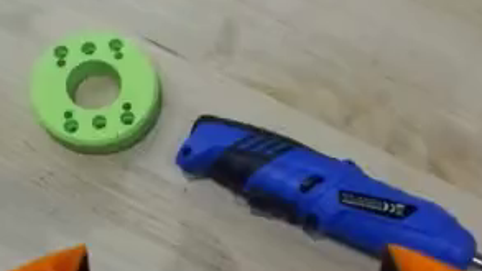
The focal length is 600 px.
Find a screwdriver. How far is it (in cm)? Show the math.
Position in the image: (323, 202)
Edge pixels: (328, 239), (356, 165)
Span in pixels = √((356 − 328)² + (239 − 165)²) = 79 px
True span ≈ 5.2 cm
Depth = focal length × true span / span in pixels = 600 × 5.2 / 79 = 39.5 cm
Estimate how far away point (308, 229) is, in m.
0.408
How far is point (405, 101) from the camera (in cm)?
45.2
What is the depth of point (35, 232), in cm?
41.0
